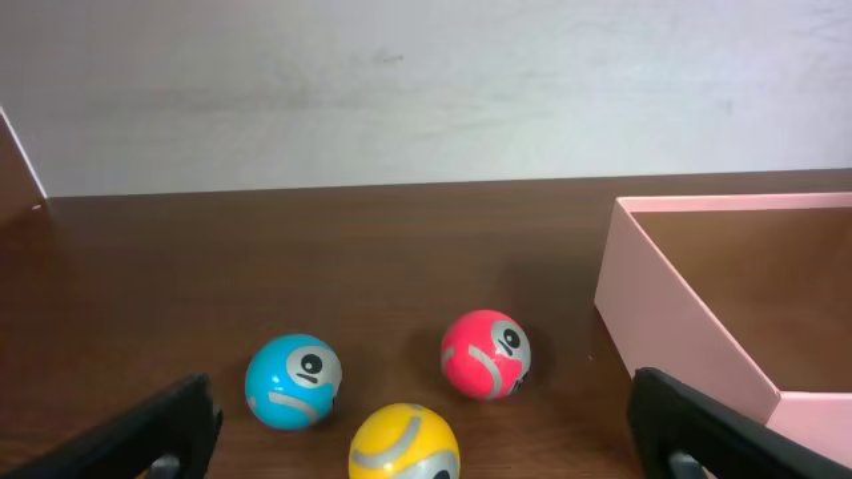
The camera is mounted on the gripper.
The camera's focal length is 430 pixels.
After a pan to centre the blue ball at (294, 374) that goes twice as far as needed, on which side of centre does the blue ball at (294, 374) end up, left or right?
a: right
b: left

a

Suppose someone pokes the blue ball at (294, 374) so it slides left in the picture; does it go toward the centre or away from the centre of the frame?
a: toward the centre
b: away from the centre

b

